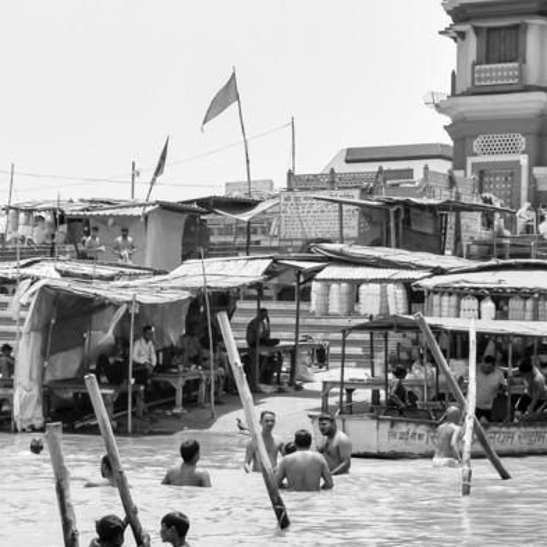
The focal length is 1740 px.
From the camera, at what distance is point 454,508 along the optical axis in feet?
67.5

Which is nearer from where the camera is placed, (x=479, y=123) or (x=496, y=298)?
(x=496, y=298)

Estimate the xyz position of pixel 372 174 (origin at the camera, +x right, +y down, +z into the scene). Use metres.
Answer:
(3.55, -3.56, 64.34)

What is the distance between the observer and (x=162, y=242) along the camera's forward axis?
3921 centimetres

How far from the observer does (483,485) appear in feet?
74.8

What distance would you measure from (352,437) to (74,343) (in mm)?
5106

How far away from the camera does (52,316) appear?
27390 millimetres

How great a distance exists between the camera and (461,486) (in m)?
22.0

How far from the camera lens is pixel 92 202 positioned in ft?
124

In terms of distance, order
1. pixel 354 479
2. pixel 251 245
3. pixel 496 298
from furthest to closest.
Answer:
pixel 251 245 > pixel 496 298 > pixel 354 479

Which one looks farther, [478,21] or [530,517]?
[478,21]

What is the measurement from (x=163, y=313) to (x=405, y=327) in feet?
17.8

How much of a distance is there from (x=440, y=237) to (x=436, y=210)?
864mm

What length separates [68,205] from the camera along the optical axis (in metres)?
37.5

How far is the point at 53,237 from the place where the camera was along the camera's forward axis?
3806 cm

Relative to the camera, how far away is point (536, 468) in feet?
80.2

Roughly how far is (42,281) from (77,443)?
2614 mm

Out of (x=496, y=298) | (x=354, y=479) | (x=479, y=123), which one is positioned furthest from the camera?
(x=479, y=123)

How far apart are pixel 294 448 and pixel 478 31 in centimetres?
4769

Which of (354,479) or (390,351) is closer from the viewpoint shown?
(354,479)

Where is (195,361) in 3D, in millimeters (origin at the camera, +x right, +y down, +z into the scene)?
(-1447, 1630, 32574)

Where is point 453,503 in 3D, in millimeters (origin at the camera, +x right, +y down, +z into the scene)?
(2152, 2754, 21047)

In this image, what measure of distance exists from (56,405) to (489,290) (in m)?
7.24
